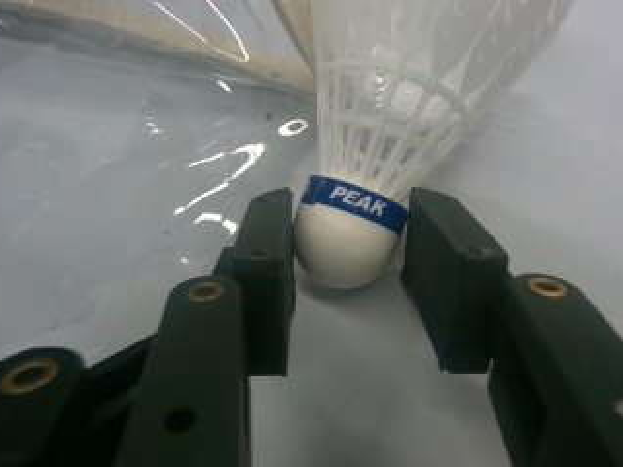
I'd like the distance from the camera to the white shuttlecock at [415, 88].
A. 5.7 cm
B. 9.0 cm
B. 9.0 cm
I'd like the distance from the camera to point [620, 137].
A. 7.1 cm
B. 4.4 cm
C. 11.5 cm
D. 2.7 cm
C. 11.5 cm
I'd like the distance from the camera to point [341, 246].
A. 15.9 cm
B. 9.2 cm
B. 9.2 cm
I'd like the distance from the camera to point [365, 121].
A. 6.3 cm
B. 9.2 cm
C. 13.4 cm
B. 9.2 cm
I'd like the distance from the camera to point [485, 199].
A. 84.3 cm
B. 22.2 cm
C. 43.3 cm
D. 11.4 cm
D. 11.4 cm
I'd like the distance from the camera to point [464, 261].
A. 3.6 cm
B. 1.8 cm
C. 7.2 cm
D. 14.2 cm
C. 7.2 cm
